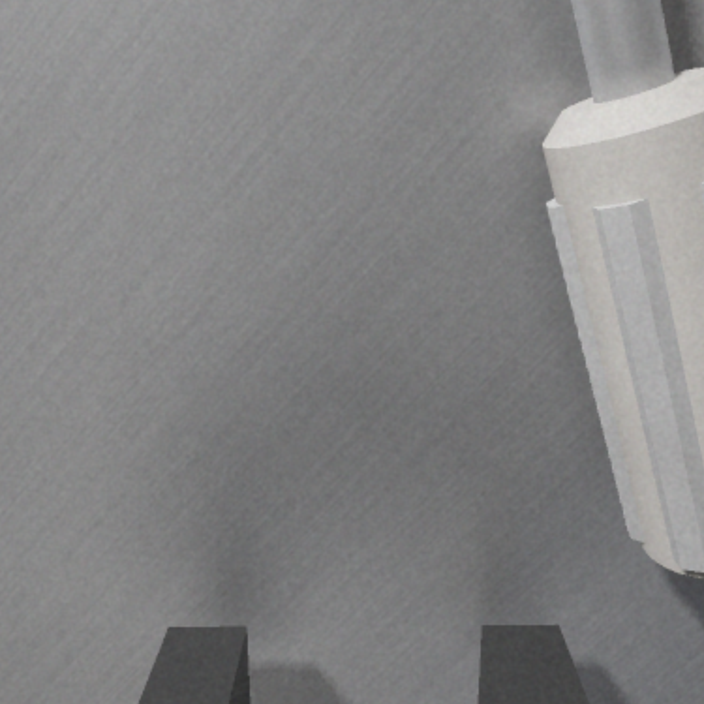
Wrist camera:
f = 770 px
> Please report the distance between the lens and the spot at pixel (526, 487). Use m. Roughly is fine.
approximately 0.12 m
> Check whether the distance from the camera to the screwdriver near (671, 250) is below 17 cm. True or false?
true
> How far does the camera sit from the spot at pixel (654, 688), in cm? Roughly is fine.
approximately 13 cm
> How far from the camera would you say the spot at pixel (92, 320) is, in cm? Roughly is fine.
approximately 11 cm
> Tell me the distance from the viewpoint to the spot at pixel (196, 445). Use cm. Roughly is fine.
approximately 12 cm
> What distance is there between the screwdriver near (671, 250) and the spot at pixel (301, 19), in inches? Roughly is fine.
approximately 2 in
